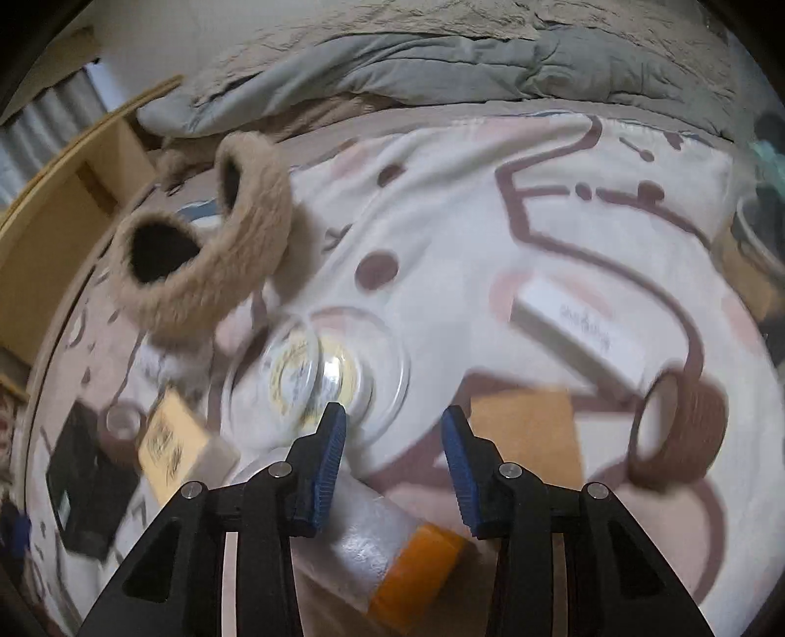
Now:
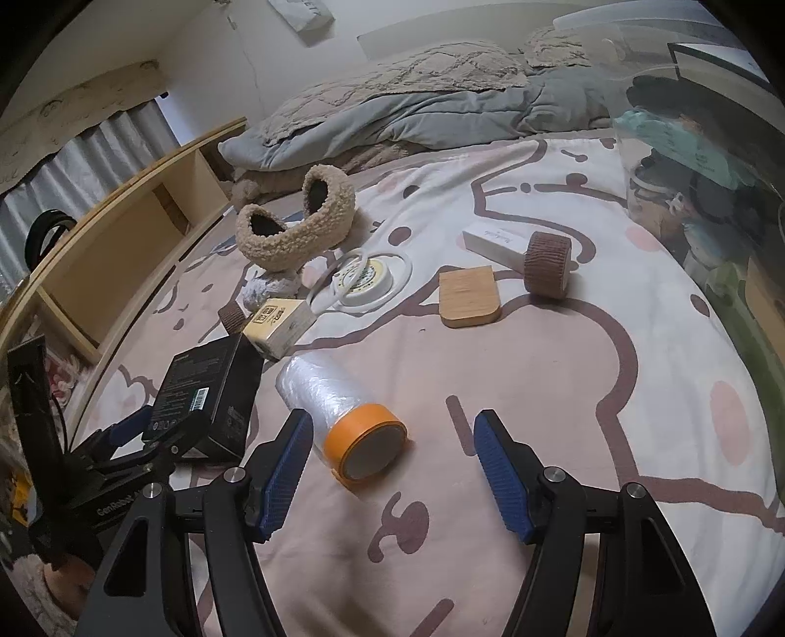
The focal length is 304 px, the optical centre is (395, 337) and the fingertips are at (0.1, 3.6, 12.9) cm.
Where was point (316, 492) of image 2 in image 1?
out of view
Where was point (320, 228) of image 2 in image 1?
[224, 271]
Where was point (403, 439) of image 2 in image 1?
out of view
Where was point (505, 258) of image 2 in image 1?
[588, 367]
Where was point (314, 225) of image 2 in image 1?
[213, 266]
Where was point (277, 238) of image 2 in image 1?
[155, 296]
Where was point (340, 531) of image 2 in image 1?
out of view
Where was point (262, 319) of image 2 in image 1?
[156, 452]
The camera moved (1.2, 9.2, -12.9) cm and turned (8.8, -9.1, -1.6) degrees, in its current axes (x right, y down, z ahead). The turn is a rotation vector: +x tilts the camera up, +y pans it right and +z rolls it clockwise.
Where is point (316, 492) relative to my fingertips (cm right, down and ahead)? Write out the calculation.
In image 1: out of view, so can't triangulate
Depth by eye ~ 14.9 cm
Right of the camera ~ -4.4 cm
Down from the camera ~ 8.6 cm
From the fingertips = (right, down, depth) - fingertips = (-4.4, 8.6, 14.9) - (0.1, 3.6, 12.9) = (-4.5, 5.0, 2.0) cm
Between the fingers? no
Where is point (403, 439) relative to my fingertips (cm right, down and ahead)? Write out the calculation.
In image 1: out of view, so can't triangulate
Depth by eye ~ 14.5 cm
Right of the camera ~ 0.4 cm
Down from the camera ~ 5.1 cm
From the fingertips = (right, down, depth) - fingertips = (0.4, 5.1, 14.5) - (0.1, 3.6, 12.9) = (0.3, 1.5, 1.6) cm
Between the fingers? maybe
